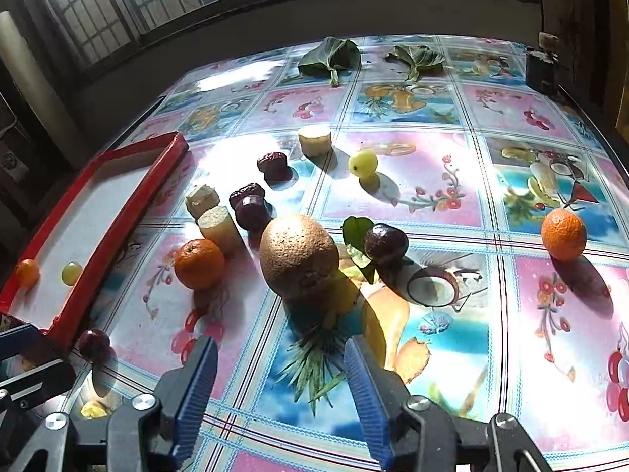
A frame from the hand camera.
Measured against the red-rimmed white tray located at (88, 226), the kiwi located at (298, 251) falls to the right in the image.
direction to move the orange located at (200, 260) to reach the red-rimmed white tray located at (88, 226), left or right: left
toward the kiwi, the camera-relative depth direction for the red-rimmed white tray located at (88, 226): closer
the depth move for the red-rimmed white tray located at (88, 226) to reach the orange located at (200, 260), relative to the camera, is closer
